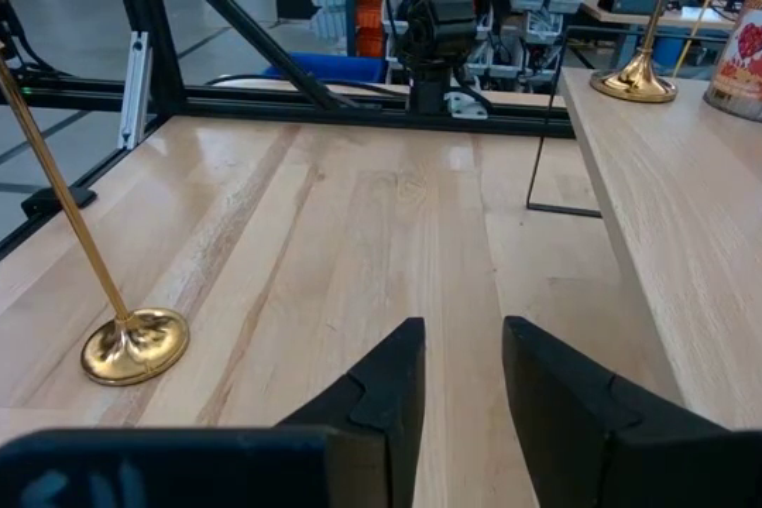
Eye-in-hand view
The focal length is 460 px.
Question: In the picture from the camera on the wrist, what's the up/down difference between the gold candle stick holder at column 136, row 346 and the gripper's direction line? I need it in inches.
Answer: down by 4.2

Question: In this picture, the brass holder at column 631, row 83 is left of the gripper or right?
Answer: right

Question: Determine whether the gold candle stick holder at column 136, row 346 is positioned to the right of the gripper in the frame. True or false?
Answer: False.

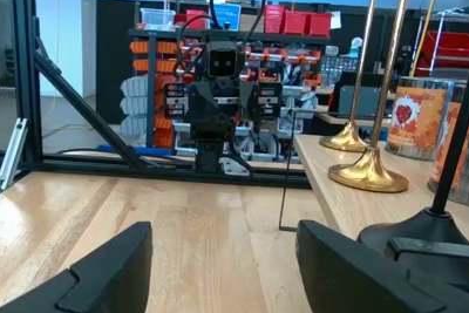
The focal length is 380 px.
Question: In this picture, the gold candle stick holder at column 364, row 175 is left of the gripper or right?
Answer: right

